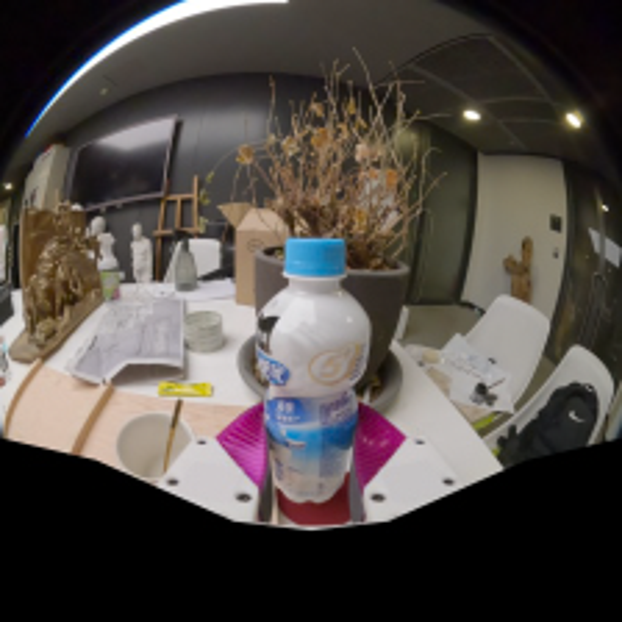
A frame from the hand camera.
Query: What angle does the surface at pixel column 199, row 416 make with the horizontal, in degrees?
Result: 0 degrees.
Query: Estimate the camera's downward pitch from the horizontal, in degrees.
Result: 22 degrees.
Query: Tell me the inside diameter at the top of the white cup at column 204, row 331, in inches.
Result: 2.7 inches.
